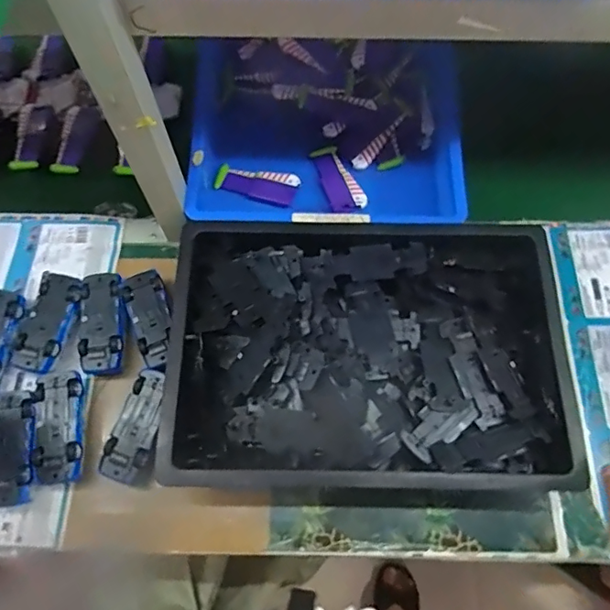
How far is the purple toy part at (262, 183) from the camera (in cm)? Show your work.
Opposite edges: (215, 178), (297, 192)
Real span ≈ 12.5 cm
Apparent span = √((297 − 215)² + (192 − 178)²) = 83 px
Focal length ≈ 520 px
Distance from the camera = focal length × real span / apparent span = 520 × 12.5 / 83 = 78.3 cm
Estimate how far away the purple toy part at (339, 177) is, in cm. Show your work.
Opposite edges: (325, 146), (353, 210)
Real span ≈ 10.4 cm
Apparent span = √((353 − 325)² + (210 − 146)²) = 70 px
Distance from the camera = focal length × real span / apparent span = 520 × 10.4 / 70 = 77.3 cm
